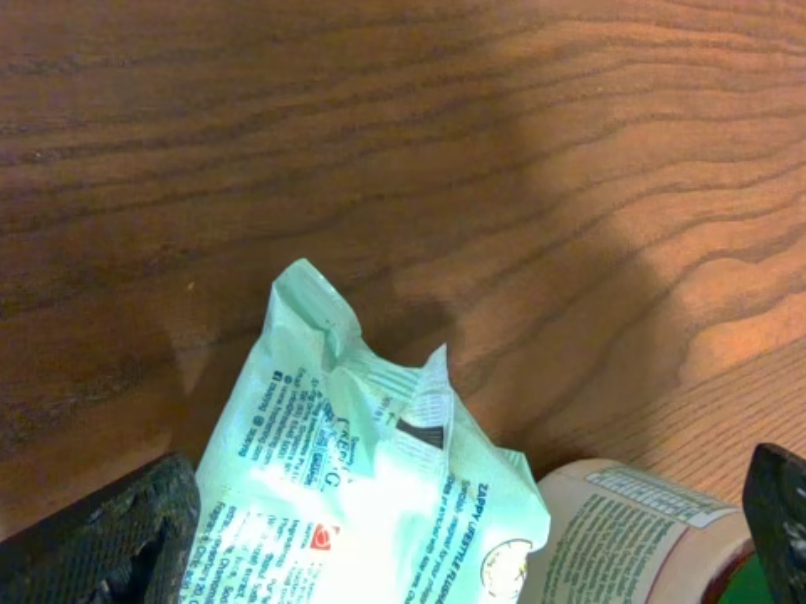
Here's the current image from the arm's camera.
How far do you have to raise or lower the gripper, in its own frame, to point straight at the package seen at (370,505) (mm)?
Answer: The up/down move of the end effector in its own frame that lines it up with the package seen at (370,505) is 6 millimetres down.
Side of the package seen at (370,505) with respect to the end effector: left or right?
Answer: To line up with the package seen at (370,505), the gripper must shift left.
